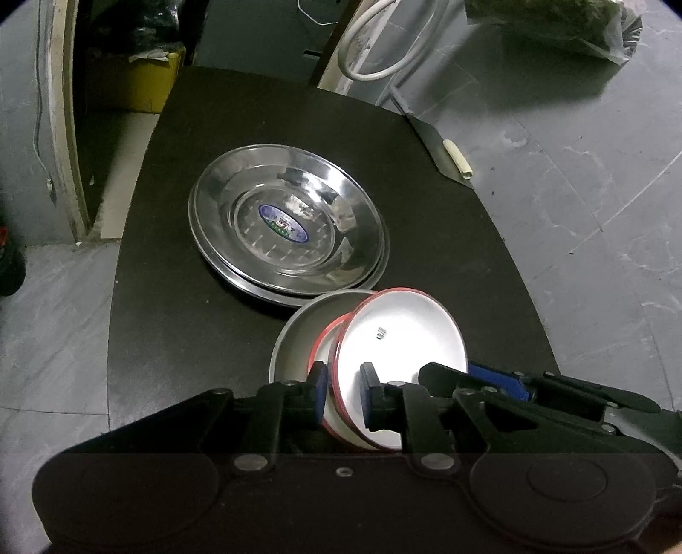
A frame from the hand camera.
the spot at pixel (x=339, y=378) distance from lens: 15 centimeters.
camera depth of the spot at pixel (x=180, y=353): 18 centimeters.
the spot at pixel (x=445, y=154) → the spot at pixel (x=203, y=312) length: 49 centimeters.
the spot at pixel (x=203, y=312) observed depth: 21 centimeters.
